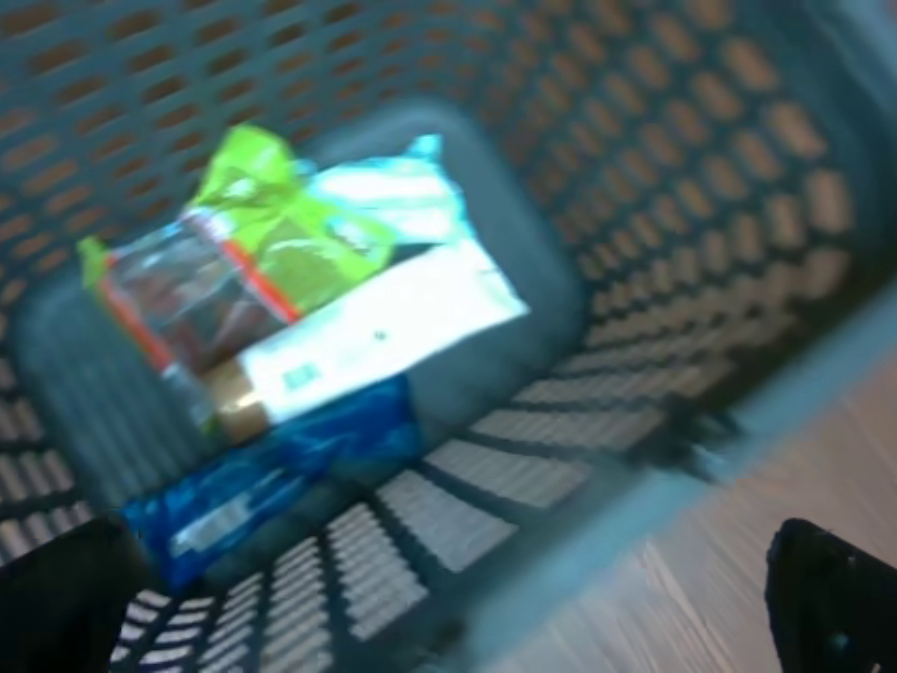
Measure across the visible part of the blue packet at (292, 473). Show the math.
True size: about 17.7 cm
Edge pixels: (147, 549), (411, 413)
Size in pixels = sqrt((411 - 147)^2 + (549 - 413)^2) = 297 px
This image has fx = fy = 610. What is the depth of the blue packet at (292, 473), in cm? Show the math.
Depth = focal length * true size / size in pixels = 610 * 17.7 / 297 = 36.4 cm
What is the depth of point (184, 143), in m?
0.335
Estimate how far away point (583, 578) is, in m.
0.171
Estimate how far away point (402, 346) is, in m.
0.387
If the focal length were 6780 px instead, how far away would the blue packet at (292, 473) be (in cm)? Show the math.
Depth = focal length * true size / size in pixels = 6780 * 17.7 / 297 = 404.1 cm
